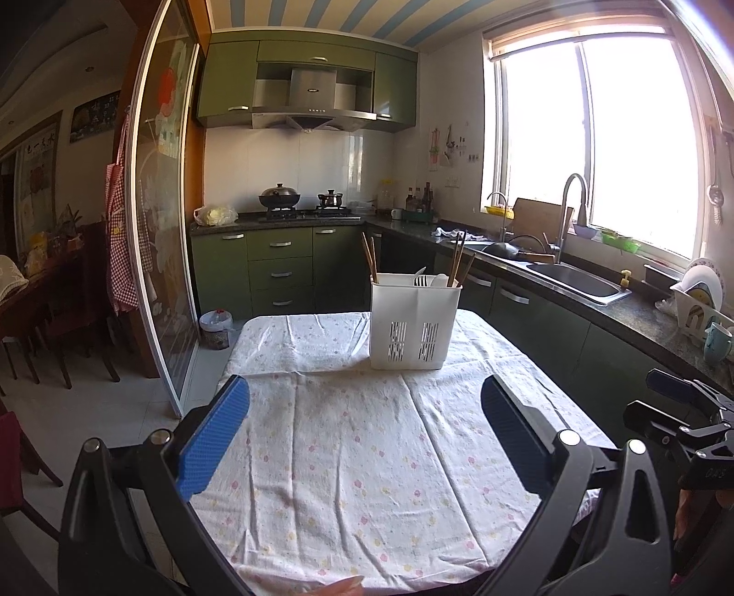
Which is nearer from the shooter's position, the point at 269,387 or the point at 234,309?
the point at 269,387

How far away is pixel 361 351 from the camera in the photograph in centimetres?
54.5

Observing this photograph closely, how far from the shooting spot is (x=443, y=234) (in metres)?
1.50

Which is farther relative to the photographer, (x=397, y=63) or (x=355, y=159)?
(x=355, y=159)

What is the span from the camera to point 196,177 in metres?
1.77

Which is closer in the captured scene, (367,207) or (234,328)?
(234,328)

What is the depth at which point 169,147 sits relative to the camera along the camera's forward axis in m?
1.12

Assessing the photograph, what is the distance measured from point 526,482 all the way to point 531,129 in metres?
1.90

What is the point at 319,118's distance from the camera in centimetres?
182.0

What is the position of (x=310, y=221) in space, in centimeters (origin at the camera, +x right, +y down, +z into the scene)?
(-38.3, -55.9, 191.4)

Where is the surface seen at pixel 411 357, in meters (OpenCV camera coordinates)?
(0.081, 0.099, 0.480)

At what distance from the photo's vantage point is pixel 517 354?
537 mm

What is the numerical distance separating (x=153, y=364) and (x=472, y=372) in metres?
1.70

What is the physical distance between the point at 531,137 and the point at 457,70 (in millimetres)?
841

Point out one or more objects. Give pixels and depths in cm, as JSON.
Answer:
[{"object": "dark wok", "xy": [280, 199], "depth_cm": 193.4}, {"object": "table run green cabinets", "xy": [280, 271], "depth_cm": 197.0}, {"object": "white slotted utensil holder", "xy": [414, 319], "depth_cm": 45.0}, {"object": "steel sink", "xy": [578, 278], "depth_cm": 97.7}]

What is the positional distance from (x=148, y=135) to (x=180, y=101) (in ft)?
1.89

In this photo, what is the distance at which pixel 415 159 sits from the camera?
2.21 m

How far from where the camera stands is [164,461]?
5.5cm
